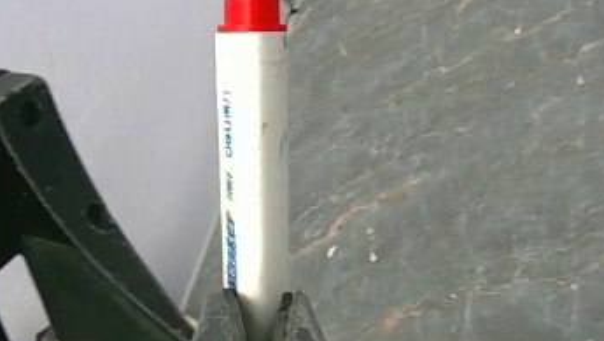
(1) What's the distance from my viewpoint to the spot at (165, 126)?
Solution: 79.5 cm.
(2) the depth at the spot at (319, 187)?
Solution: 62.6 cm.
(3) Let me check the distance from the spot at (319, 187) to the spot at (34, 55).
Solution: 30.6 cm.
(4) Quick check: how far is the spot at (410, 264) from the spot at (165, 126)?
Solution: 37.8 cm.
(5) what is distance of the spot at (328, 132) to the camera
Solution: 65.6 cm.
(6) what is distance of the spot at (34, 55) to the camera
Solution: 71.1 cm.
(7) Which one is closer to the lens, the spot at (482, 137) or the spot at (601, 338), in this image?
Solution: The spot at (601, 338).
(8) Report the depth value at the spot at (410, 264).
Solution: 50.5 cm.
